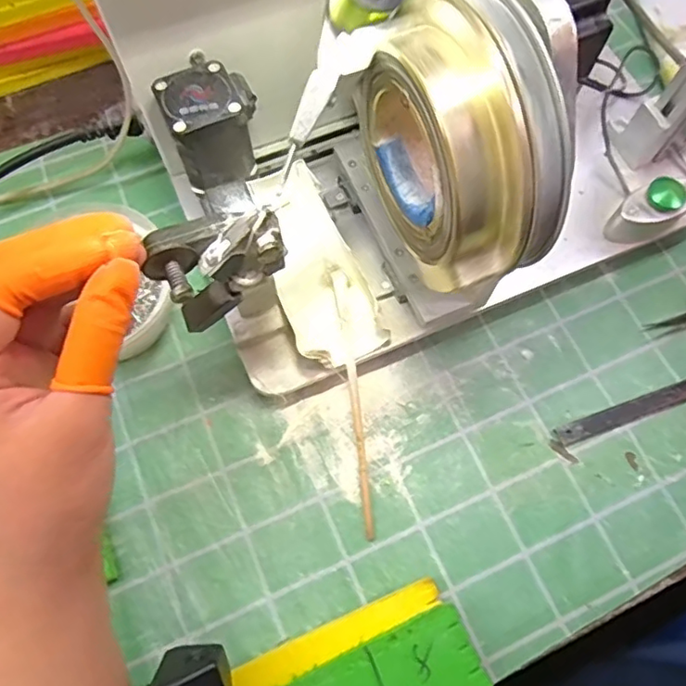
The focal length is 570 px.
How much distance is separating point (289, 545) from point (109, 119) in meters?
0.296

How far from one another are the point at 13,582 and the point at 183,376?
169 mm

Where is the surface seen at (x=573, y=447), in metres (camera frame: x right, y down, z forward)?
(0.143, 0.065, 0.353)

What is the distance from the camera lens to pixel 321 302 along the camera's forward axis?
355 millimetres

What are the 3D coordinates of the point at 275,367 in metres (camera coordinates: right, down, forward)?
(-0.041, 0.015, 0.348)

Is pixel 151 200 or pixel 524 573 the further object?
pixel 151 200

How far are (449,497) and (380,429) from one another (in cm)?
5.8

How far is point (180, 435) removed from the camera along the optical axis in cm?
35.5

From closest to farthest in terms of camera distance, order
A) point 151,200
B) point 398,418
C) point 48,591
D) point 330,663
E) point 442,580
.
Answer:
point 48,591 → point 330,663 → point 442,580 → point 398,418 → point 151,200

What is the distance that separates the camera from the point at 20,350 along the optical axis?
0.804 feet

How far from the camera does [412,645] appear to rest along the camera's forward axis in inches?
11.42

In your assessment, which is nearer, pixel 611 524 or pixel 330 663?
pixel 330 663

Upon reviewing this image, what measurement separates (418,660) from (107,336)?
21.9cm

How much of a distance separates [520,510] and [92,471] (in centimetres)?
24.0

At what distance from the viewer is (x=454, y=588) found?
0.323m

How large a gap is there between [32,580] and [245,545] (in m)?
0.133

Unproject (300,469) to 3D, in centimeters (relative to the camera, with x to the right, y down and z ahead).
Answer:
(-2.6, 7.7, 34.4)

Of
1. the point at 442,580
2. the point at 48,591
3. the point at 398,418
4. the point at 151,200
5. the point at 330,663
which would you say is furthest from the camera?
the point at 151,200

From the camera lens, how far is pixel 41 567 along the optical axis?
217 millimetres

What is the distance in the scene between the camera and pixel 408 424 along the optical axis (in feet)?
1.173

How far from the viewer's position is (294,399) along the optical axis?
35.6 centimetres

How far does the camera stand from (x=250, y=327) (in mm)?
346

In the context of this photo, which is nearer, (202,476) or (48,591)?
(48,591)
